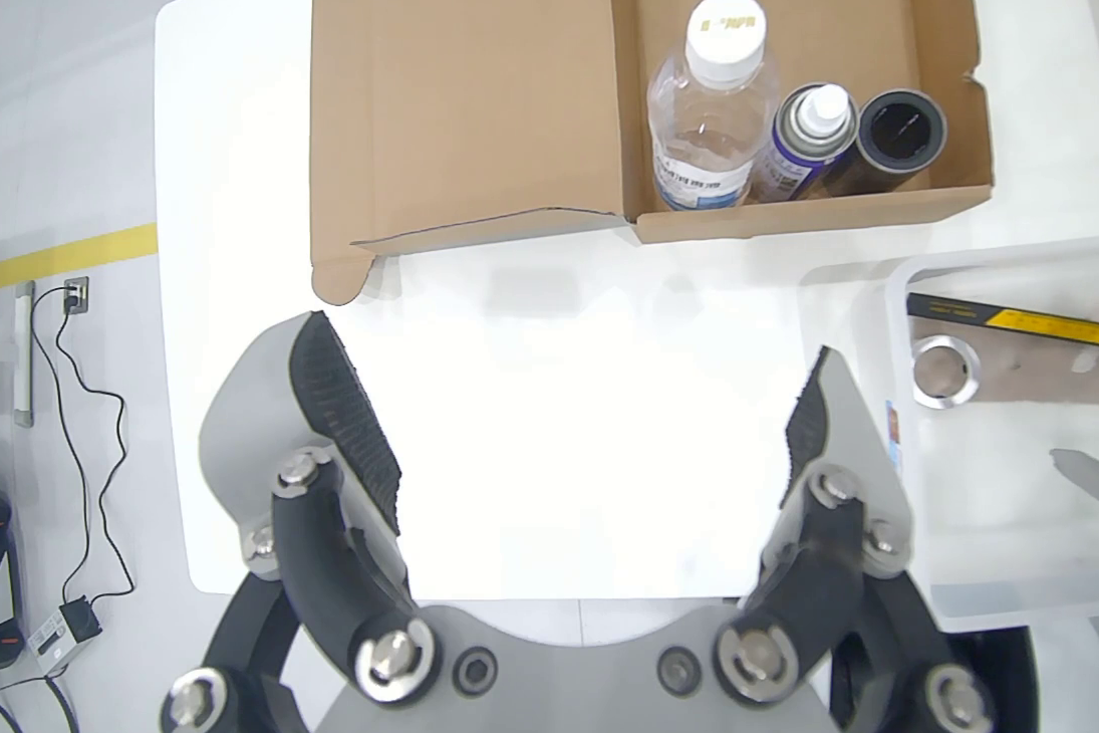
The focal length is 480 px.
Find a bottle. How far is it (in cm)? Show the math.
Location: (710, 102)
Opposite edges: (647, 100), (779, 100)
Apparent size = 779 - 647 = 132 px
Real size ≈ 6.4 cm
Depth = focal length × real size / apparent size = 480 × 6.4 / 132 = 23.3 cm
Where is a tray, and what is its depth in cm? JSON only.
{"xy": [1050, 252], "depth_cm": 31.1}
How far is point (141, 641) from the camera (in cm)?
132.8
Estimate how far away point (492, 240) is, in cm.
37.8
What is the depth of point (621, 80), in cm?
31.6
